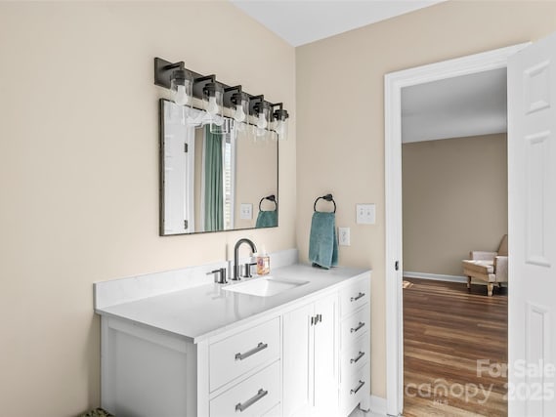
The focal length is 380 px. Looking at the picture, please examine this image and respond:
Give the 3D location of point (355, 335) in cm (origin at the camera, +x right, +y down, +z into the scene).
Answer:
(44, 73, 223)

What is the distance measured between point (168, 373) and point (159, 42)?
4.62 feet

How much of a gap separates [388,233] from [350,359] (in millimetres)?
765

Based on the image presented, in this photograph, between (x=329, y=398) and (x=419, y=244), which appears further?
(x=419, y=244)

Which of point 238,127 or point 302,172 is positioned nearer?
point 238,127

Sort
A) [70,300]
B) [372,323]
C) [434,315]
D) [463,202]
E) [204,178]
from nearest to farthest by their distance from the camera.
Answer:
[70,300]
[204,178]
[372,323]
[434,315]
[463,202]

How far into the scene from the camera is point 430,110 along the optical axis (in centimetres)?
476

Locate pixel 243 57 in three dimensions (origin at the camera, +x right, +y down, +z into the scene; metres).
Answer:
(-0.20, -0.90, 2.27)

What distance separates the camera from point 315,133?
8.67 ft

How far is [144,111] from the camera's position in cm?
167

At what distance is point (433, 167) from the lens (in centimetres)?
678

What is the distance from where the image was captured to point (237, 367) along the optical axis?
1.36 meters

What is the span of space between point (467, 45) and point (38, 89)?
210 centimetres

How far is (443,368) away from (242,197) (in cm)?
208

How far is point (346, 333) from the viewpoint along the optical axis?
6.98 ft

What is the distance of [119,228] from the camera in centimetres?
157

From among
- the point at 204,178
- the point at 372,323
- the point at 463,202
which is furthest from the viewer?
the point at 463,202

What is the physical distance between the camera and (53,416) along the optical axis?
4.41ft

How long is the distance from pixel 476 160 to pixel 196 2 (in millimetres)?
5782

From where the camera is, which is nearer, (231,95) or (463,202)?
(231,95)

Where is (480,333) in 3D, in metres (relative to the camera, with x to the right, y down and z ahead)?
(1.99, 1.23, 3.85)

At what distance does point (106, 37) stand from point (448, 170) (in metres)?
6.26

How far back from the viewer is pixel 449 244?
21.8 ft
